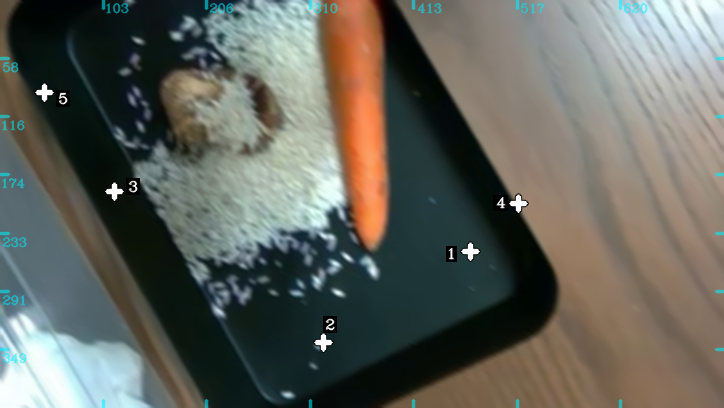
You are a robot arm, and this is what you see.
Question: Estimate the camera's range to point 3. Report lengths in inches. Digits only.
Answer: 14.3

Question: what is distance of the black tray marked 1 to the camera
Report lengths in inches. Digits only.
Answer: 13.8

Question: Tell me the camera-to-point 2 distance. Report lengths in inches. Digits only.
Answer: 14.6

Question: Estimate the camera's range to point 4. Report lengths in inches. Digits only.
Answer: 13.1

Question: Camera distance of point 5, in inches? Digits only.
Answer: 13.7

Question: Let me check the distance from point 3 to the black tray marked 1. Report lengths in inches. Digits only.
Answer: 7.6

